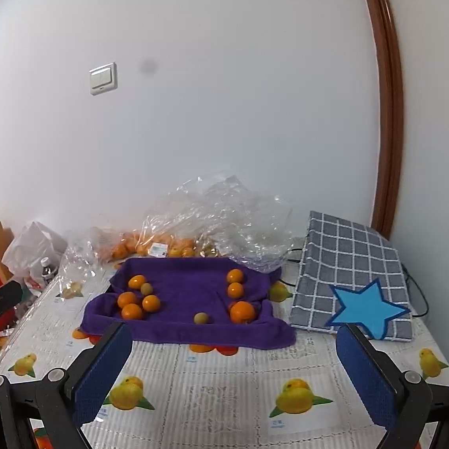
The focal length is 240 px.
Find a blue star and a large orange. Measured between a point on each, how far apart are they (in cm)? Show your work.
Blue star: pixel (366, 309), depth ≈ 39.4 cm
Large orange: pixel (241, 314), depth ≈ 39.7 cm
Gap in the image plane ≈ 23.3 cm
Depth gap = 39.7 − 39.4 = 0.3 cm
Straight-line distance = √(gap in the image plane² + depth gap²) = √(23.3² + 0.3²) = 23.3 cm
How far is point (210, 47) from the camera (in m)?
0.458
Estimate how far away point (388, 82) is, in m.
0.439
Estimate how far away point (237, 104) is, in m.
0.542
